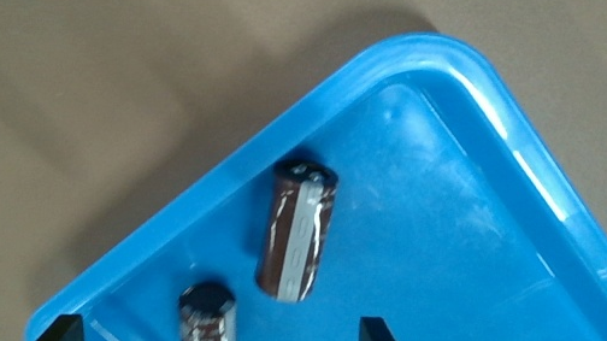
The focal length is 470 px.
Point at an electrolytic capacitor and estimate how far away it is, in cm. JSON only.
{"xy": [207, 304], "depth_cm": 23.3}
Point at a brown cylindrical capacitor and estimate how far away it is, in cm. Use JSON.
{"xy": [304, 184], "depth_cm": 19.6}
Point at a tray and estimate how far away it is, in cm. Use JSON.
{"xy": [465, 241], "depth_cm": 23.2}
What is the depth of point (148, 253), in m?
0.211
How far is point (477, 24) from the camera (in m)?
0.195
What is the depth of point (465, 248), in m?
0.234
